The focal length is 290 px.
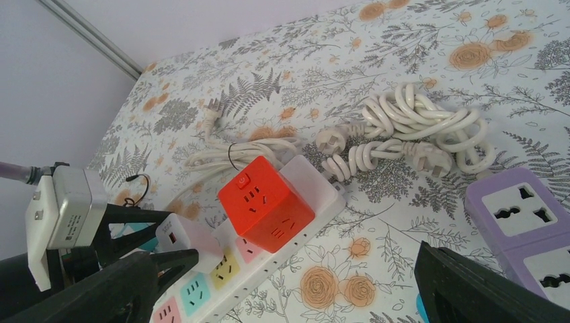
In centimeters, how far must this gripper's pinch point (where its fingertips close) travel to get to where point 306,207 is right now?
17.0

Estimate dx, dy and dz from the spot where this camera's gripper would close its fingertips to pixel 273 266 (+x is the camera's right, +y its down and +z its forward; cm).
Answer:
(-1.5, 7.2, 20.2)

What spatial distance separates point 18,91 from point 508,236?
83.5 cm

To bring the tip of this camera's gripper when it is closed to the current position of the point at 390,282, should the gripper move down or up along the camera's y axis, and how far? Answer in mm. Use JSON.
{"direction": "down", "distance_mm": 71}

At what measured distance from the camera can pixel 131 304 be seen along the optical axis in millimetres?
84

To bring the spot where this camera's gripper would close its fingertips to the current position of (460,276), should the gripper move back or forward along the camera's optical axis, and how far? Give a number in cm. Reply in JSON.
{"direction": "back", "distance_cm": 1.9}

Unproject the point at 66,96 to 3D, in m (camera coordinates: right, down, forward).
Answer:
(-0.510, -0.156, 0.662)

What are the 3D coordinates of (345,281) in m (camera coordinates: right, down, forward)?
(0.056, 0.111, 0.272)

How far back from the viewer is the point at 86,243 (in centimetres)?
18.9

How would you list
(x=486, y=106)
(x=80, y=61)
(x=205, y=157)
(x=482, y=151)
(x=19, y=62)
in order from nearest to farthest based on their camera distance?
(x=482, y=151)
(x=486, y=106)
(x=205, y=157)
(x=19, y=62)
(x=80, y=61)

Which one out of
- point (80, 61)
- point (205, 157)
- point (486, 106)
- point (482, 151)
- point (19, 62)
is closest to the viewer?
point (482, 151)

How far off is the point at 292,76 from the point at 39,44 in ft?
1.91

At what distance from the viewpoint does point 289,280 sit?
299 millimetres

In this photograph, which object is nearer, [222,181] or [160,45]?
[222,181]

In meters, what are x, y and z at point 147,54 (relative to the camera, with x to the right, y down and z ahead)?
(-0.357, -0.281, 0.737)

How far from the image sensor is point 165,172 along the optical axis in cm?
49.2

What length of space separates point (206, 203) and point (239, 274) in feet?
0.47

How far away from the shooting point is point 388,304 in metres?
0.25

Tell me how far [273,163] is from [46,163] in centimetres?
58.9

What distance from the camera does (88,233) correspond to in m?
0.19

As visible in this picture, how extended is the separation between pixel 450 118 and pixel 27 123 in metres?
0.78

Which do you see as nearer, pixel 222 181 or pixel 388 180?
pixel 388 180

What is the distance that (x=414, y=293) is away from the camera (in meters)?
0.24

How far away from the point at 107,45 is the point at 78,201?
0.71 m

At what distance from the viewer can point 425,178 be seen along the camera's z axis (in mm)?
284

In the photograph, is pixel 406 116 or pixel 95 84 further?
pixel 95 84

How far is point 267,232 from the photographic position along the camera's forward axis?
0.26 meters
